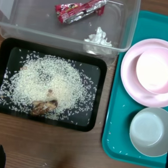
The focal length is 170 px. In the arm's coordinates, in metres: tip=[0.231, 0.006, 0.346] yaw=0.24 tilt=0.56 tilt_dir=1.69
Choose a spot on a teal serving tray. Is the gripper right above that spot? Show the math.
Teal serving tray: at (122, 140)
Spot straight below the gripper: (75, 119)
Gap right in the image ≈ 0.125 m
Gap up in the image ≈ -0.054 m
Image right, in the arm's axes = (cos(yaw), sin(yaw)) = (cos(0.24), sin(0.24)) = (0.971, 0.238)
Image up, in the arm's axes = (-sin(yaw), cos(yaw)) = (-0.238, 0.971)
Move = gap right · image right + gap up · image up = 0.125 · (0.971, 0.238) + (-0.054) · (-0.238, 0.971) = (0.134, -0.023) m
Goal = tip + move = (0.231, 0.006) + (0.134, -0.023) = (0.365, -0.017) m
Length of the move = √(0.134² + (-0.023)²) = 0.136 m
Lined up (within 0.02 m)? 0.136 ≥ 0.02, so no
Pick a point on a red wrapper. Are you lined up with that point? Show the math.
Red wrapper: at (79, 10)
Spot straight below the gripper: (75, 119)
Gap right in the image ≈ 0.006 m
Gap up in the image ≈ 0.273 m
Image right, in the arm's axes = (cos(yaw), sin(yaw)) = (cos(0.24), sin(0.24)) = (0.971, 0.238)
Image up, in the arm's axes = (-sin(yaw), cos(yaw)) = (-0.238, 0.971)
Move = gap right · image right + gap up · image up = 0.006 · (0.971, 0.238) + 0.273 · (-0.238, 0.971) = (-0.059, 0.267) m
Goal = tip + move = (0.231, 0.006) + (-0.059, 0.267) = (0.172, 0.273) m
Length of the move = √((-0.059)² + 0.267²) = 0.273 m
Lined up (within 0.02 m)? 0.273 ≥ 0.02, so no
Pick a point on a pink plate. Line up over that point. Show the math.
Pink plate: at (128, 75)
Spot straight below the gripper: (75, 119)
Gap right in the image ≈ 0.140 m
Gap up in the image ≈ 0.119 m
Image right, in the arm's axes = (cos(yaw), sin(yaw)) = (cos(0.24), sin(0.24)) = (0.971, 0.238)
Image up, in the arm's axes = (-sin(yaw), cos(yaw)) = (-0.238, 0.971)
Move = gap right · image right + gap up · image up = 0.140 · (0.971, 0.238) + 0.119 · (-0.238, 0.971) = (0.108, 0.149) m
Goal = tip + move = (0.231, 0.006) + (0.108, 0.149) = (0.339, 0.155) m
Length of the move = √(0.108² + 0.149²) = 0.184 m
Lined up before moving (within 0.02 m)? 0.184 ≥ 0.02, so no
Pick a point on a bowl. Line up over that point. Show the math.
Bowl: at (153, 131)
Spot straight below the gripper: (75, 119)
Gap right in the image ≈ 0.208 m
Gap up in the image ≈ -0.031 m
Image right, in the arm's axes = (cos(yaw), sin(yaw)) = (cos(0.24), sin(0.24)) = (0.971, 0.238)
Image up, in the arm's axes = (-sin(yaw), cos(yaw)) = (-0.238, 0.971)
Move = gap right · image right + gap up · image up = 0.208 · (0.971, 0.238) + (-0.031) · (-0.238, 0.971) = (0.209, 0.019) m
Goal = tip + move = (0.231, 0.006) + (0.209, 0.019) = (0.440, 0.025) m
Length of the move = √(0.209² + 0.019²) = 0.210 m
Lined up before moving (within 0.02 m)? 0.210 ≥ 0.02, so no
